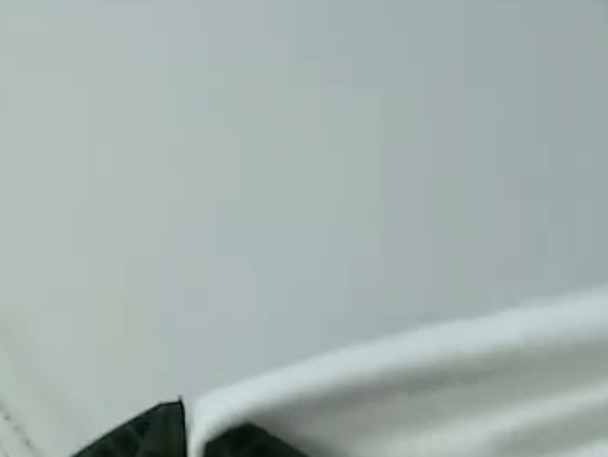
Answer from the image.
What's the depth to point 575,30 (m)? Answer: 0.570 metres
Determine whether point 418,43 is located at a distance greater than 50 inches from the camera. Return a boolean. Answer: False
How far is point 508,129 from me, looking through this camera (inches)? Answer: 23.0 inches
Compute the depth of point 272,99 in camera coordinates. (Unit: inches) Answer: 24.0 inches
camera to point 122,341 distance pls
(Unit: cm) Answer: 65.8 centimetres
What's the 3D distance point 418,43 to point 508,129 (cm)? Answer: 8.8 centimetres
